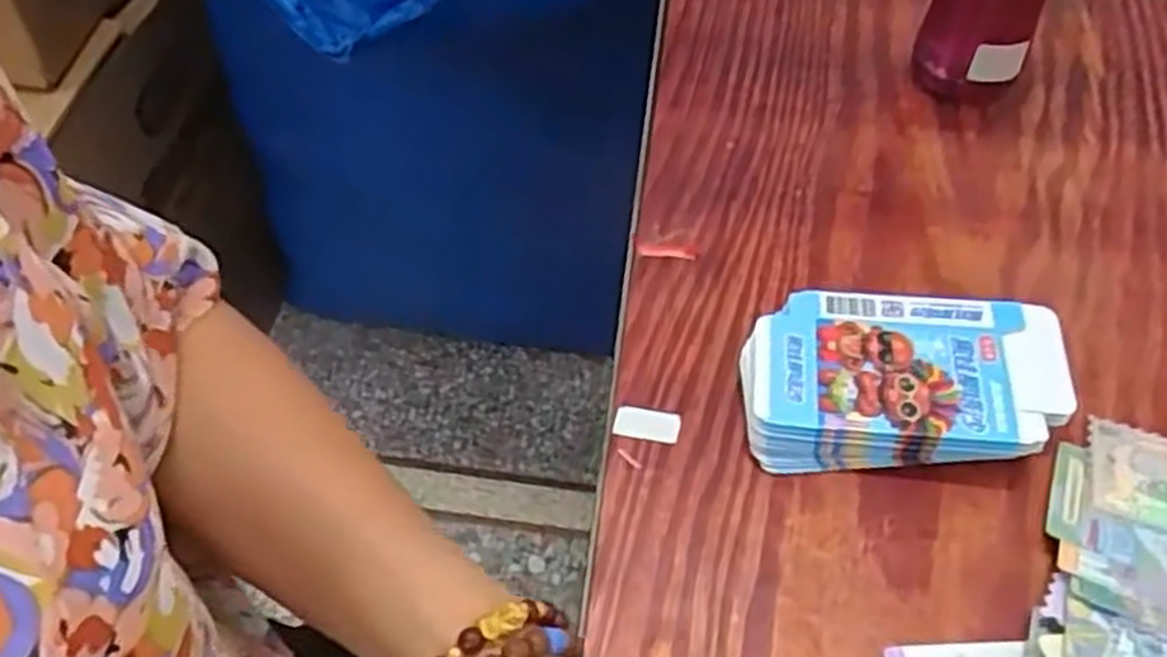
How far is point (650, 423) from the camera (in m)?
0.469
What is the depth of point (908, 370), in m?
0.454
